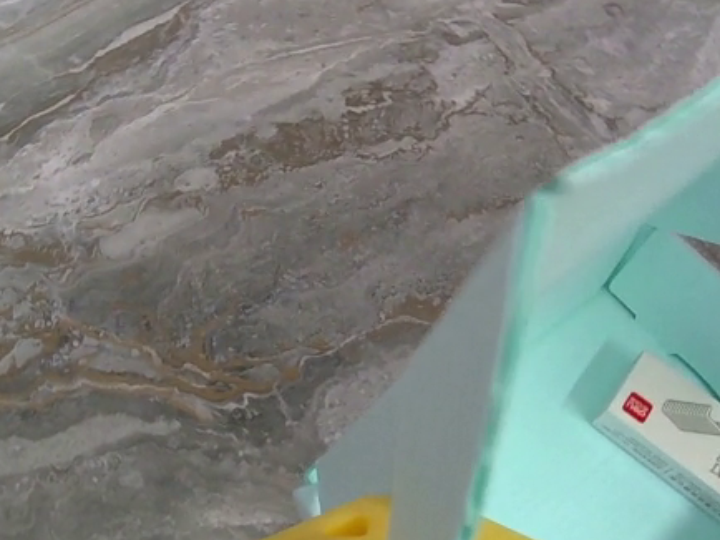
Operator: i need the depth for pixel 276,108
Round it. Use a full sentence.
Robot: From the viewpoint of this photo, pixel 276,108 is 12 inches away.
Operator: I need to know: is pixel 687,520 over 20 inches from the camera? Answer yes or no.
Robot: No
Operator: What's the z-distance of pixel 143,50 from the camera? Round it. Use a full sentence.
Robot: Along the camera's viewing axis, pixel 143,50 is 12 inches out.
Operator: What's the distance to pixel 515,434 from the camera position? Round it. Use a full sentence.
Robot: Along the camera's viewing axis, pixel 515,434 is 9 inches out.
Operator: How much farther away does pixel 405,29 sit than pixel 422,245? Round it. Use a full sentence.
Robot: Subtracting the depth of pixel 422,245 from that of pixel 405,29 gives 3 inches.
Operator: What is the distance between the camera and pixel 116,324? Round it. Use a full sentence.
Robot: Along the camera's viewing axis, pixel 116,324 is 9 inches out.
